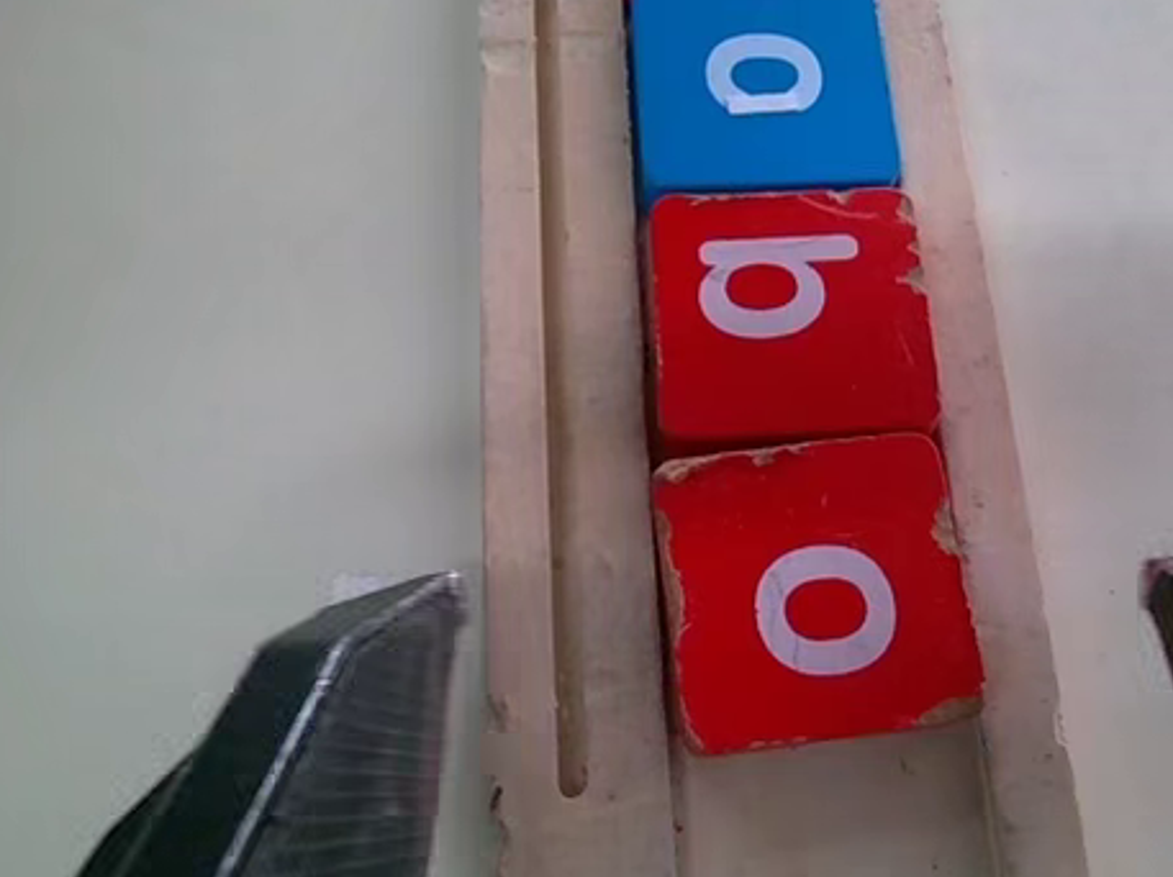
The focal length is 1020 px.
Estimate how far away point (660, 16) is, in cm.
12.8
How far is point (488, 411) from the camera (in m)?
0.117
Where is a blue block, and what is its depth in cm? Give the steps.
Position in the image: (763, 93)
Opposite edges: (634, 93), (884, 70)
Span in pixels = √((884 - 634)² + (93 - 70)²) = 251 px
Actual span ≈ 3.2 cm
Distance from the camera = focal length × actual span / span in pixels = 1020 × 3.2 / 251 = 13.0 cm
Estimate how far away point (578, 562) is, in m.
0.111
